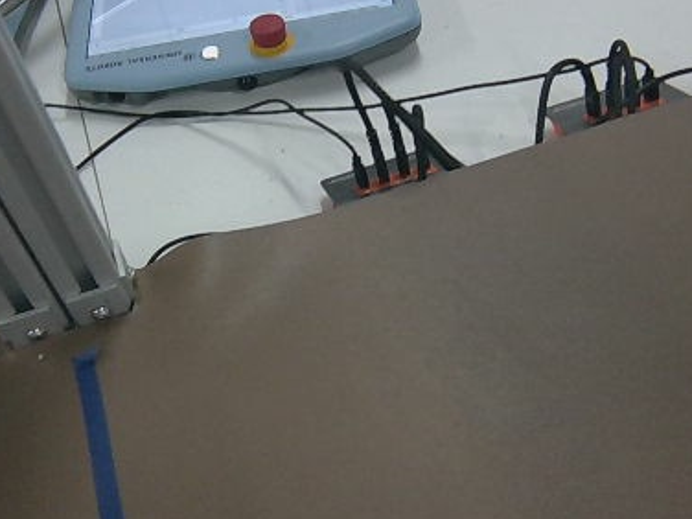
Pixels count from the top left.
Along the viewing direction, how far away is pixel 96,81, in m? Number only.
0.686
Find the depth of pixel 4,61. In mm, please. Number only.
315
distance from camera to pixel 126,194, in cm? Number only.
64.6
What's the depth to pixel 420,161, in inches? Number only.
21.5
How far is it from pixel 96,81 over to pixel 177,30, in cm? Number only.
8.5
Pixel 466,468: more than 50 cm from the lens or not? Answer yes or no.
no
